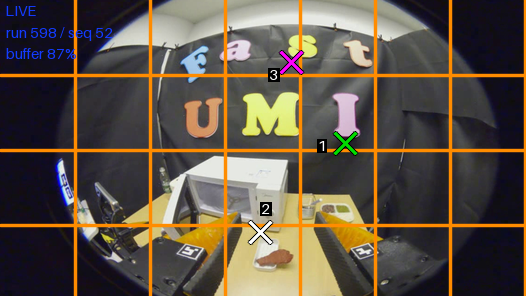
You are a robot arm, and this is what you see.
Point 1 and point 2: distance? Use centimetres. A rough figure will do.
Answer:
Approx. 74 centimeters.
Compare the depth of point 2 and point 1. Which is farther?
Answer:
Point 1.
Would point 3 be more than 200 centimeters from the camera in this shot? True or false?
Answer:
False.
